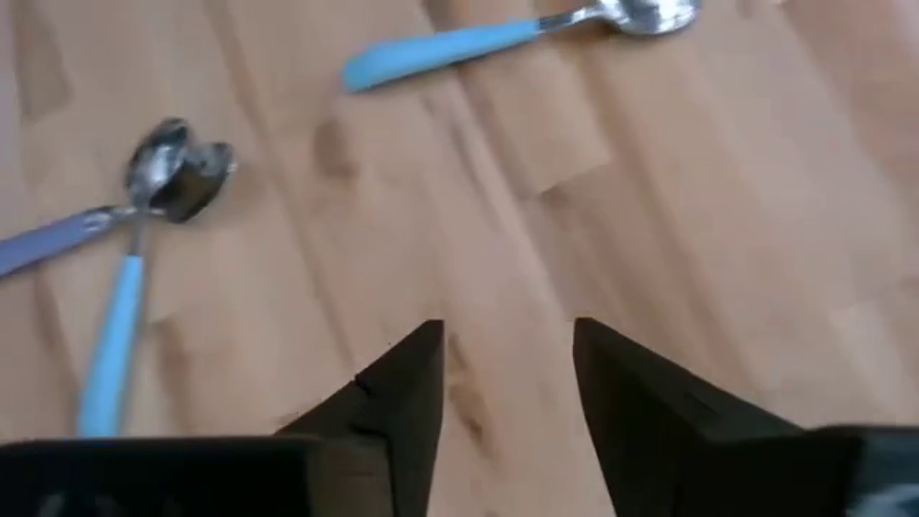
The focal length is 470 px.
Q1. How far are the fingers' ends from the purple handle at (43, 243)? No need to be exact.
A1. 24cm

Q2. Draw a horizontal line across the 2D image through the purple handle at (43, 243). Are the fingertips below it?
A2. Yes

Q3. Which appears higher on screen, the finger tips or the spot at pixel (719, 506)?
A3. The finger tips

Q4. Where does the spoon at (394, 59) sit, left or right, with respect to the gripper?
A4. Left

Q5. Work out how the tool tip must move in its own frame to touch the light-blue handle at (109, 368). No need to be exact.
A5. 17cm left / 6cm down / 8cm forward

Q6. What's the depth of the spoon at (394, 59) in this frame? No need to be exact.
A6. 20cm

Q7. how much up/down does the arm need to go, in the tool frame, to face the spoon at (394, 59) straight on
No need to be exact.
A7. 7cm up

